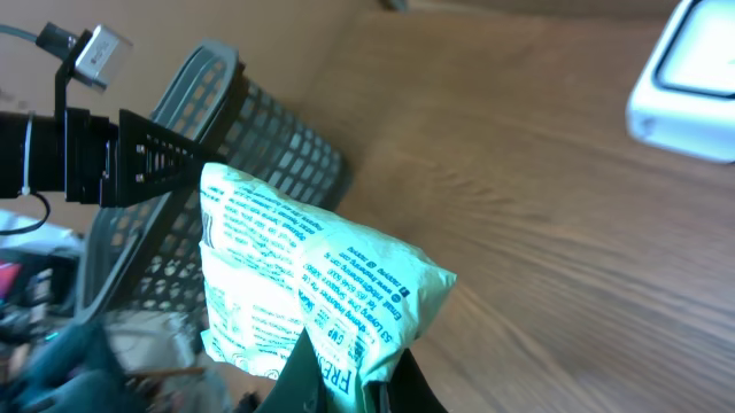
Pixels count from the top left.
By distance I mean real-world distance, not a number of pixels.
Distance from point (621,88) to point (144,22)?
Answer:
Approx. 828 millimeters
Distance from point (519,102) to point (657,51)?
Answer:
Approx. 173 millimeters
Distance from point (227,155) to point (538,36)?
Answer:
Approx. 459 millimeters
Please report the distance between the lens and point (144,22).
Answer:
Approx. 734 millimeters
